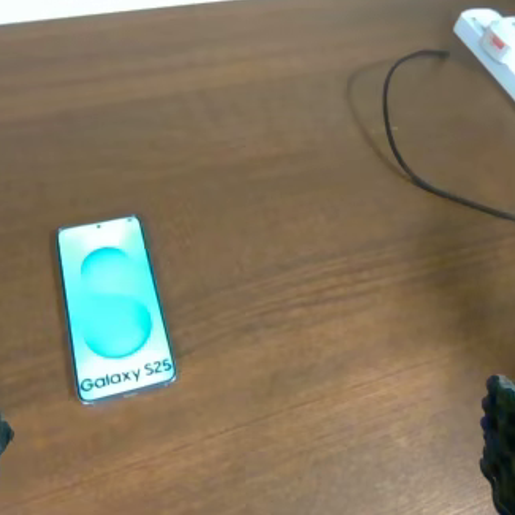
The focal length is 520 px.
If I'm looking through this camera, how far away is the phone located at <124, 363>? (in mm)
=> 366 millimetres
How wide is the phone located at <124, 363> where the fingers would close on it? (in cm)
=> 6.9 centimetres
